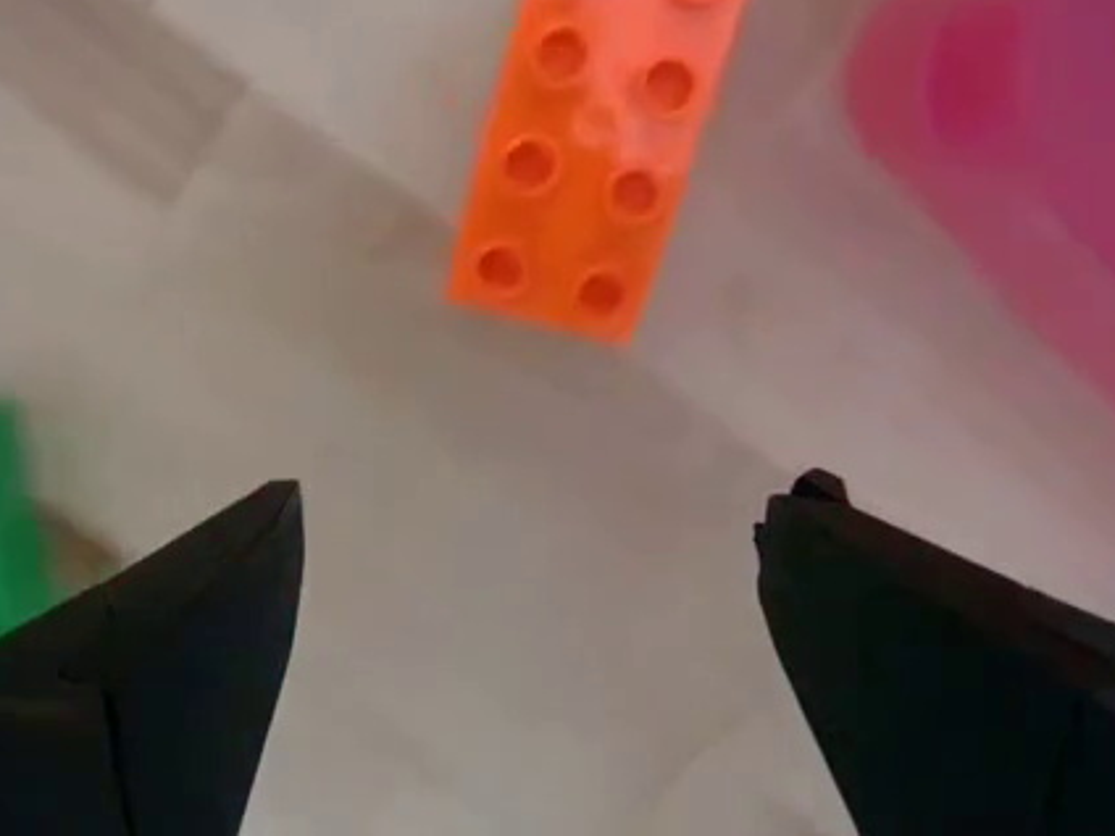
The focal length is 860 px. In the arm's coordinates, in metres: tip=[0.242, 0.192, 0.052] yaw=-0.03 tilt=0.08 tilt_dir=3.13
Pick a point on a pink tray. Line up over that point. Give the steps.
Pink tray: at (1095, 180)
Going straight down, the gripper lands at: (517, 362)
Error right in the picture ~ 0.097 m
Error up in the picture ~ 0.035 m
Picture right, in the arm's axes = (cos(yaw), sin(yaw)) = (cos(-0.03), sin(-0.03)) = (1.000, -0.030)
Picture up, in the arm's axes = (-sin(yaw), cos(yaw)) = (0.030, 1.000)
Move = error right * picture right + error up * picture up = 0.097 * (1.000, -0.030) + 0.035 * (0.030, 1.000) = (0.098, 0.032) m
Target = tip + move = (0.242, 0.192) + (0.098, 0.032) = (0.340, 0.224) m
Length of the move = sqrt(0.098**2 + 0.032**2) = 0.103 m
Lined up before moving (within 0.02 m)? 0.103 >= 0.02, so no
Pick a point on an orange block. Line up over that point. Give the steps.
Orange block: at (608, 114)
Going straight down, the gripper lands at: (517, 362)
Error right in the picture ~ 0.012 m
Error up in the picture ~ 0.046 m
Picture right, in the arm's axes = (cos(yaw), sin(yaw)) = (cos(-0.03), sin(-0.03)) = (1.000, -0.030)
Picture up, in the arm's axes = (-sin(yaw), cos(yaw)) = (0.030, 1.000)
Move = error right * picture right + error up * picture up = 0.012 * (1.000, -0.030) + 0.046 * (0.030, 1.000) = (0.013, 0.046) m
Target = tip + move = (0.242, 0.192) + (0.013, 0.046) = (0.255, 0.238) m
Length of the move = sqrt(0.013**2 + 0.046**2) = 0.048 m
Lined up before moving (within 0.02 m)? 0.048 >= 0.02, so no
